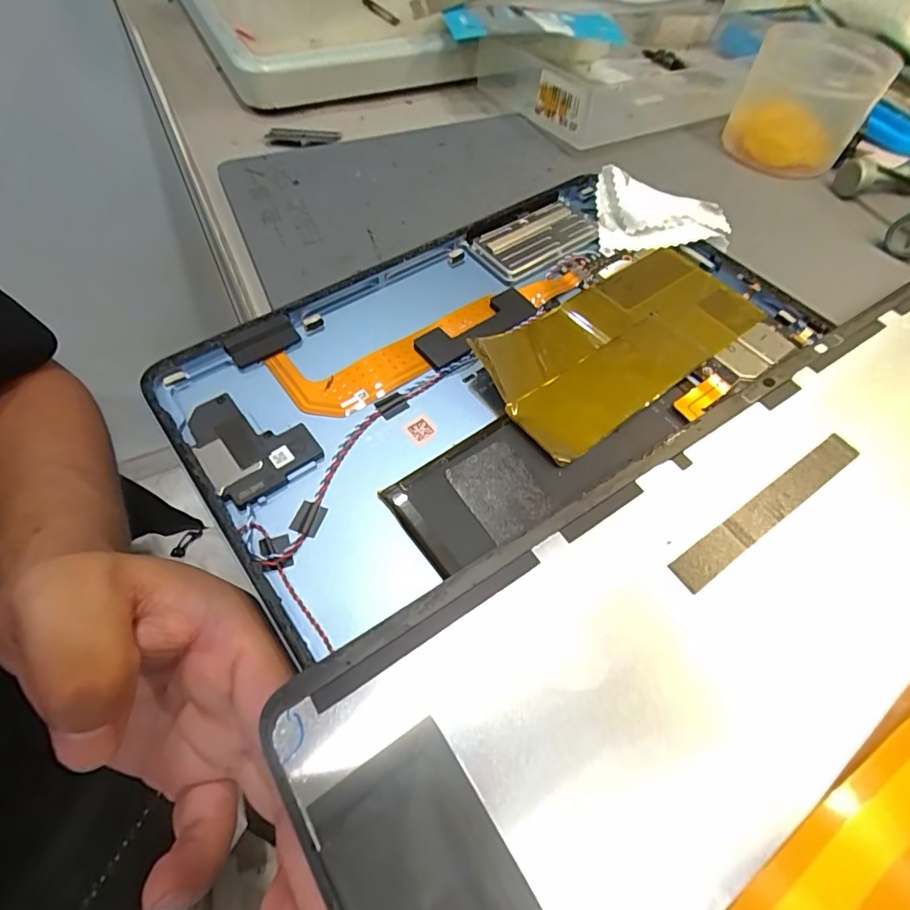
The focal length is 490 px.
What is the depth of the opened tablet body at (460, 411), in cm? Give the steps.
Opposite edges: (215, 520), (726, 215)
Physical size ≈ 21.5 cm
Size in the image = √((726 − 215)² + (520 − 215)²) = 595 px
Depth = focal length × physical size / size in the image = 490 × 21.5 / 595 = 17.7 cm
